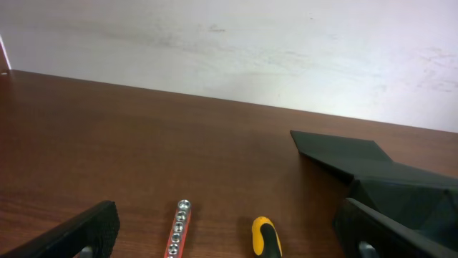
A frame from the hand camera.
Give me the in-plane correction for aiming the gripper at the yellow-handled screwdriver.
A: left: 2 in, up: 5 in B: right: 2 in, down: 5 in C: right: 2 in, up: 5 in D: left: 2 in, down: 5 in
Answer: B
Report the depth value at the yellow-handled screwdriver.
A: 10 in B: 21 in C: 4 in D: 46 in
Answer: A
